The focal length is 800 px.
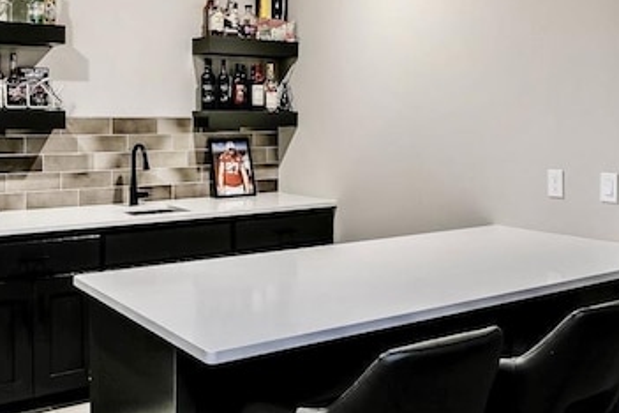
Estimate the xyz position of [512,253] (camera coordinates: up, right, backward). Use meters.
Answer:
(-0.17, 0.73, -2.89)

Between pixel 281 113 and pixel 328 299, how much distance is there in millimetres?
2794

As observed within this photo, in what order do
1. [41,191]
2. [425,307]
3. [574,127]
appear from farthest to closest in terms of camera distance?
[41,191], [574,127], [425,307]

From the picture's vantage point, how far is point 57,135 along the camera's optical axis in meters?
4.14

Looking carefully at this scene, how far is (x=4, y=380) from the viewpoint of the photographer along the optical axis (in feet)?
11.3

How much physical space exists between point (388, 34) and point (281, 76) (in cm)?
97

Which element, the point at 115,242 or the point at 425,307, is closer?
the point at 425,307

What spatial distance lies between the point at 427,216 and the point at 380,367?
2487mm

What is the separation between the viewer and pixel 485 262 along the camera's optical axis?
270 centimetres

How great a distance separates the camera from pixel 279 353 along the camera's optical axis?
1984 millimetres

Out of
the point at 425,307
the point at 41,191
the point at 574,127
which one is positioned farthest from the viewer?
the point at 41,191

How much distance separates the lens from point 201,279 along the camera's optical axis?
2.32 meters

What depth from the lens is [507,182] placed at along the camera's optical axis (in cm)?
359

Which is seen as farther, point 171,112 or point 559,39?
point 171,112

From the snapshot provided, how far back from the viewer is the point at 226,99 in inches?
185

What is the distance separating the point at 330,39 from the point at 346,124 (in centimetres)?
50

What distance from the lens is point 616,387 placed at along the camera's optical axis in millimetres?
2157

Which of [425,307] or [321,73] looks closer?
[425,307]

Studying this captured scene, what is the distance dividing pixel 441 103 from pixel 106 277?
2.10m

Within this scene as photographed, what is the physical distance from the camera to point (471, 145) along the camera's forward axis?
12.3 ft

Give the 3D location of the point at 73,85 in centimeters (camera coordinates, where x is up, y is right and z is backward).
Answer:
(64, -124, -418)

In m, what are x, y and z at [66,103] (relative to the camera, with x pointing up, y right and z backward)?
(0.54, -1.28, -4.16)

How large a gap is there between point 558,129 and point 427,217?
864mm
